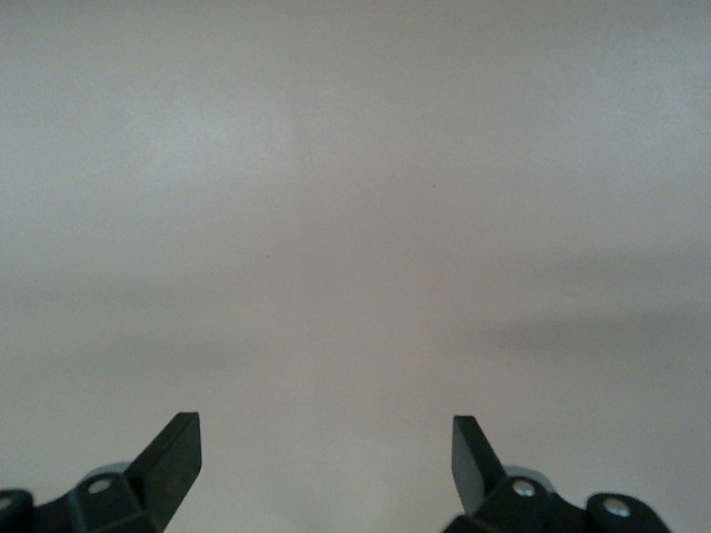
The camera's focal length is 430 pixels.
Is pixel <134, 275> more than 100 centimeters from where the picture was taken?

no

Give the depth of pixel <119, 36> relative to the camera.

50.4 centimeters from the camera.

At what distance from the camera does pixel <182, 355> appear?

It's 58.0 centimeters away.

Please determine how far apart pixel <280, 220> and pixel <679, 230> are.

Roughly 45.6 centimeters in a straight line.

Kindly provide the distance between pixel <630, 20> and pixel <182, 355>.

Around 65.6 centimeters, point to point.

What depth does the camera see pixel <280, 220> at?

That's 52.7 centimeters.

